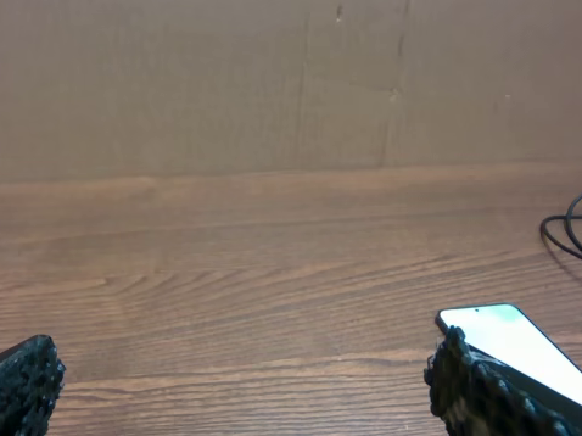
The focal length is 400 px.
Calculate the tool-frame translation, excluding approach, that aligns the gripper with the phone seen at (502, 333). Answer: right 8.1 in and down 6.1 in
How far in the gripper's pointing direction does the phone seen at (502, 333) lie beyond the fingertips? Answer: approximately 7.0 in
